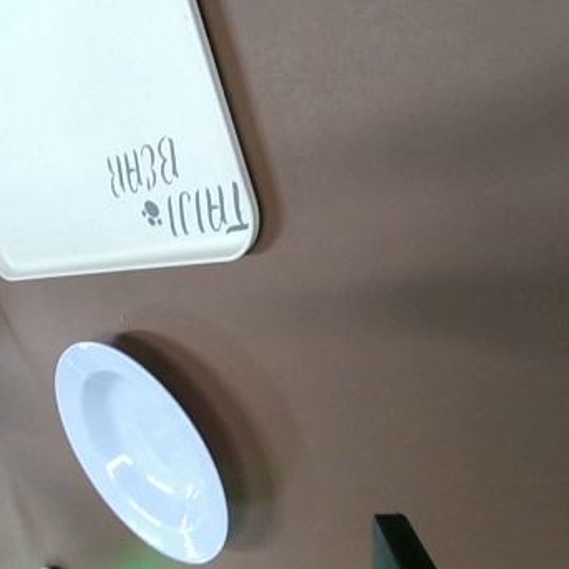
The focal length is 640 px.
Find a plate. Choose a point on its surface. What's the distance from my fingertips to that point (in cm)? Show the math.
Where the fingertips would meet: pixel (185, 525), depth ≈ 16.4 cm
Plate: pixel (136, 445), depth ≈ 60.6 cm
Ahead = object depth - fingertip depth = 60.6 - 16.4 = 44.2 cm
Right of the fingertips ≈ -7.5 cm
Down from the fingertips ≈ 8.6 cm
Total distance = sqrt(ahead^2 + right^2 + down^2) = sqrt(44.2^2 + (-7.5)^2 + 8.6^2) = 45.6 cm
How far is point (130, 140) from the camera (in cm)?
44.7
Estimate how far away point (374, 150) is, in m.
0.32
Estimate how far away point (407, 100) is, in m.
0.30
